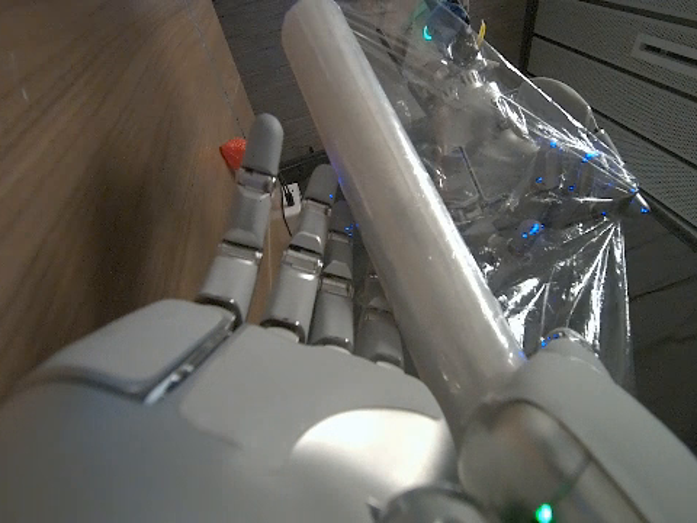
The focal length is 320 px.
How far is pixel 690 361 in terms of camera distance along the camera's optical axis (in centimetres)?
48.5

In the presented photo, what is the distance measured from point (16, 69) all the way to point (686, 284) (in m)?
0.902

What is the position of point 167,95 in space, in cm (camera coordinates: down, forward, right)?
(-15.6, 34.8, -18.3)

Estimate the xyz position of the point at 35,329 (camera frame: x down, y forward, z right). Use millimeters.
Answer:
(27, 146, -133)

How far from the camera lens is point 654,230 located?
65.7 centimetres

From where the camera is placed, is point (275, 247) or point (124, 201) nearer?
point (124, 201)

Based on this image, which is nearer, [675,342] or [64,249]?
[64,249]

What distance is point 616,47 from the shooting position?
124.3cm

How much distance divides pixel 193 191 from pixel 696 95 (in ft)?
5.062

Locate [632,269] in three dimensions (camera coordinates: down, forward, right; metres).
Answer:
(0.015, 0.608, 0.567)

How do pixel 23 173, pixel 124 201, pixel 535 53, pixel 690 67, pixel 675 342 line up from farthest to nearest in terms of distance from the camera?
1. pixel 535 53
2. pixel 690 67
3. pixel 675 342
4. pixel 124 201
5. pixel 23 173

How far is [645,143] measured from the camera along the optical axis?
1215 millimetres

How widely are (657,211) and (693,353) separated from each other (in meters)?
0.341

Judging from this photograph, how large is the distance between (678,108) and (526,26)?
0.886 metres

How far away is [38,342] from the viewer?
145 mm

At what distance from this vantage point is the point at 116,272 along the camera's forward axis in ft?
0.666

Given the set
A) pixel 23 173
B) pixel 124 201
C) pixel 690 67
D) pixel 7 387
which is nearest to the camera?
pixel 7 387

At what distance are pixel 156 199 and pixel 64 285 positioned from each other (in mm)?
120

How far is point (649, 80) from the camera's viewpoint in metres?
1.151

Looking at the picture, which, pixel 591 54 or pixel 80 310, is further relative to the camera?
pixel 591 54

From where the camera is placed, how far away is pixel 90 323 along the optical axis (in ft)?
0.571

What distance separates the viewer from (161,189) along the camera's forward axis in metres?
0.284

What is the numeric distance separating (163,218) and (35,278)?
0.414 ft
